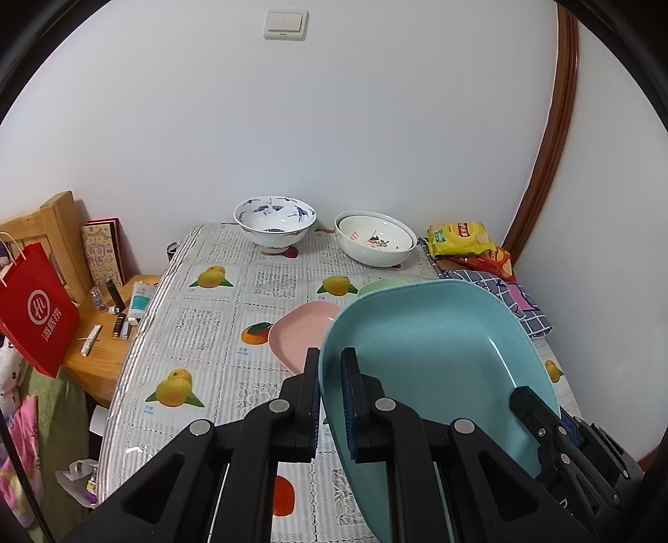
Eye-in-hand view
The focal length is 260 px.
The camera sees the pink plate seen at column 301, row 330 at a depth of 15.9 inches.
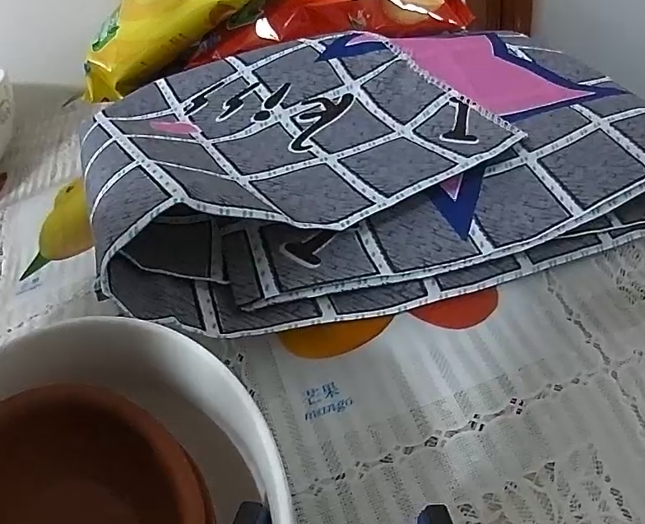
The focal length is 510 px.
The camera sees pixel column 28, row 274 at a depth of 9.5 inches.
